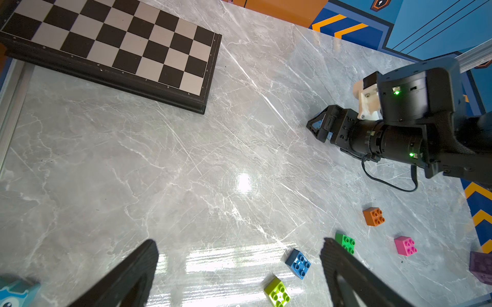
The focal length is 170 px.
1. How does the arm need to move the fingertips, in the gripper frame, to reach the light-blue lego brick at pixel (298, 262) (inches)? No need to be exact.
right: 4 inches, down: 9 inches and forward: 5 inches
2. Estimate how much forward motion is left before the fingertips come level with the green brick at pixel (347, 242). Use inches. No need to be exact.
approximately 7 inches
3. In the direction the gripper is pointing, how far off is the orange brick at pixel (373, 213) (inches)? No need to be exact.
approximately 9 inches
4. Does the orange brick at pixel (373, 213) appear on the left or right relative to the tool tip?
right
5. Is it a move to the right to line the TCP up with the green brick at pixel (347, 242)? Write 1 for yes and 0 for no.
1
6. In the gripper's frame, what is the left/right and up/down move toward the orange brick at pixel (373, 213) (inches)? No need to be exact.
right: 12 inches and down: 8 inches
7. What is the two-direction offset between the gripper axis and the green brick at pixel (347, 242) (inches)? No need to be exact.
right: 9 inches and down: 9 inches
